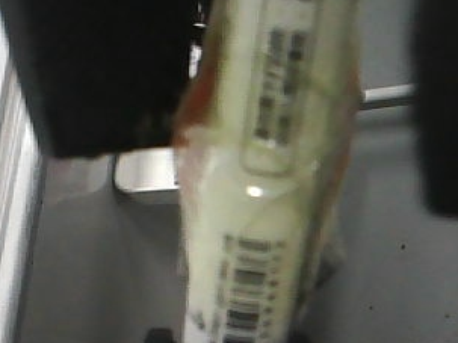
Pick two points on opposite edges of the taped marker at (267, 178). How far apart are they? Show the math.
True size ≈ 1.8 cm
Edges: (177, 158), (337, 195)
Apparent size = √((337 - 177)² + (195 - 158)²) = 164 px
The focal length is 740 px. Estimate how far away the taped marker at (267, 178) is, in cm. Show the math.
Depth = focal length × true size / apparent size = 740 × 1.8 / 164 = 8.1 cm
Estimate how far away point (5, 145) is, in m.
0.295
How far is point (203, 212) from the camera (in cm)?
8.0
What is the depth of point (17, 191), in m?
0.289
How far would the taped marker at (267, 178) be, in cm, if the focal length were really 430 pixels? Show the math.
Depth = focal length × true size / apparent size = 430 × 1.8 / 164 = 4.7 cm
